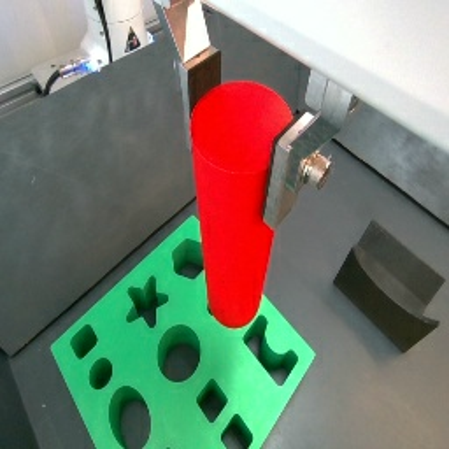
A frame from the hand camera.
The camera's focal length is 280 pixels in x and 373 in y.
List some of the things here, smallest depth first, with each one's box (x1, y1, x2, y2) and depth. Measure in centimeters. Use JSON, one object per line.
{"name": "green shape sorter board", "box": [51, 217, 314, 449], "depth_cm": 33.4}
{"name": "black curved block", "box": [335, 221, 444, 351], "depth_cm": 43.4}

